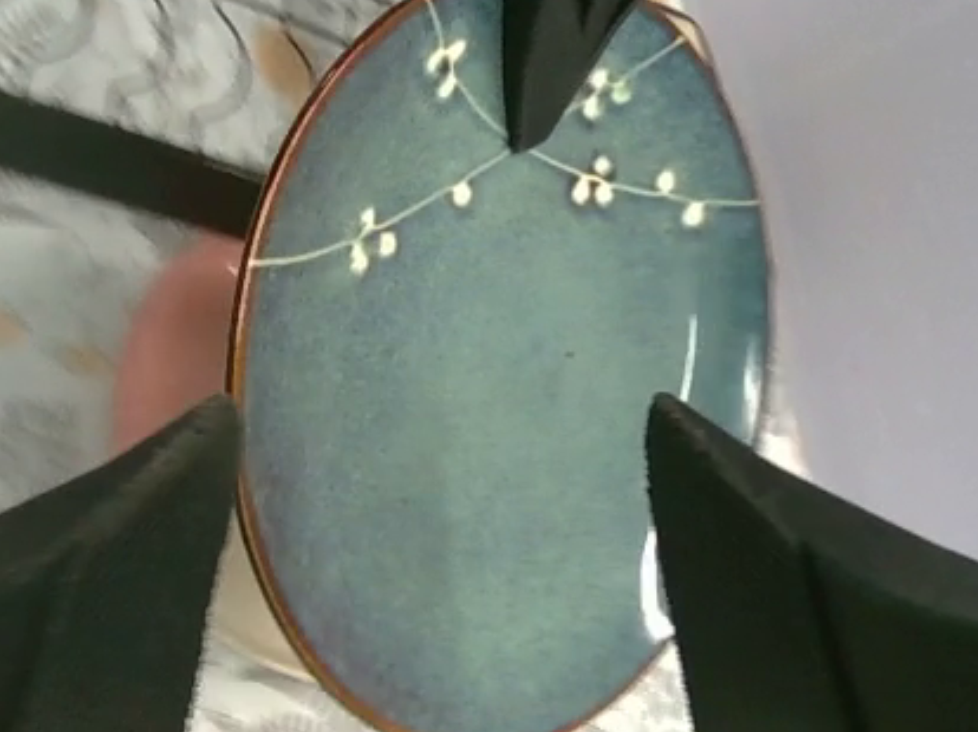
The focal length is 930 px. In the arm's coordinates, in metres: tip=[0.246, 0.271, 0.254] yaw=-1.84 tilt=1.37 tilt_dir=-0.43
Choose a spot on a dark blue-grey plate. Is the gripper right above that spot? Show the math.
Dark blue-grey plate: pixel (466, 315)
Going straight down, the gripper lands at: (271, 487)
Error right in the image ≈ 0.050 m
Error up in the image ≈ 0.052 m
Image right, in the arm's axes = (cos(yaw), sin(yaw)) = (cos(-1.84), sin(-1.84)) = (-0.266, -0.964)
Image up, in the arm's axes = (-sin(yaw), cos(yaw)) = (0.964, -0.266)
Move = error right × image right + error up × image up = 0.050 × (-0.266, -0.964) + 0.052 × (0.964, -0.266) = (0.037, -0.062) m
Goal = tip + move = (0.246, 0.271) + (0.037, -0.062) = (0.283, 0.209) m
Length of the move = √(0.037² + (-0.062)²) = 0.072 m
Lined up (within 0.02 m)? 0.072 ≥ 0.02, so no
